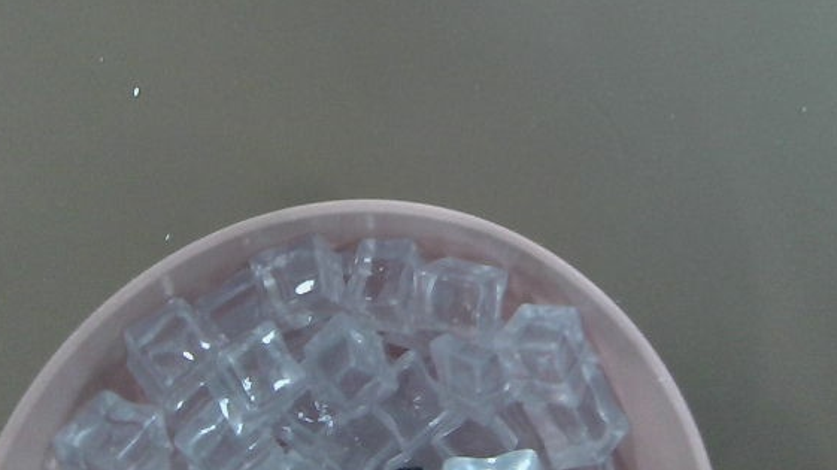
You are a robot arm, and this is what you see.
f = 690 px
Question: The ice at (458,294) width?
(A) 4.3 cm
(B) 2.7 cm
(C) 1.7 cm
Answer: (B)

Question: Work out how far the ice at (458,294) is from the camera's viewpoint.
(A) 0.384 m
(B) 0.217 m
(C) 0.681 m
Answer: (B)

